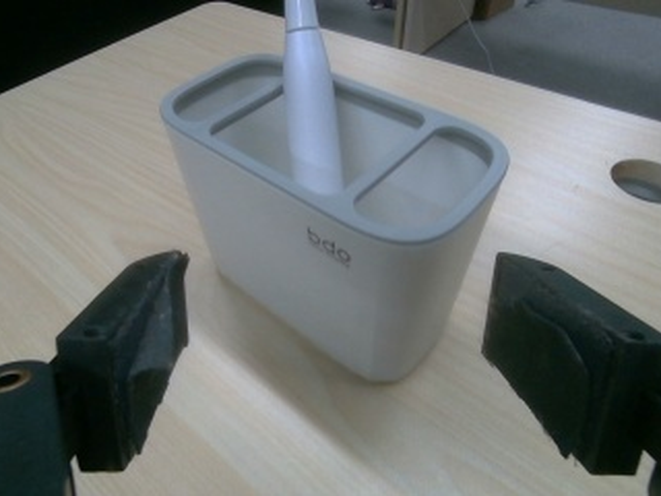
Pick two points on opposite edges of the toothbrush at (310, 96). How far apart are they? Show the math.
Physical size ≈ 2.1 cm
Opposite edges: (286, 99), (333, 94)
Size in the image = √((333 − 286)² + (99 − 94)²) = 47 px
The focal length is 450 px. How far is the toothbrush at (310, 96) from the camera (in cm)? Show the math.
Depth = focal length × physical size / size in the image = 450 × 2.1 / 47 = 20.1 cm
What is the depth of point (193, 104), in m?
0.218
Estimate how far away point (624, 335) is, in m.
0.066
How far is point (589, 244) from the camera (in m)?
0.282
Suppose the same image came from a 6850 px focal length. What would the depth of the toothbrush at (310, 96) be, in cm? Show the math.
Depth = focal length × physical size / size in the image = 6850 × 2.1 / 47 = 306.1 cm
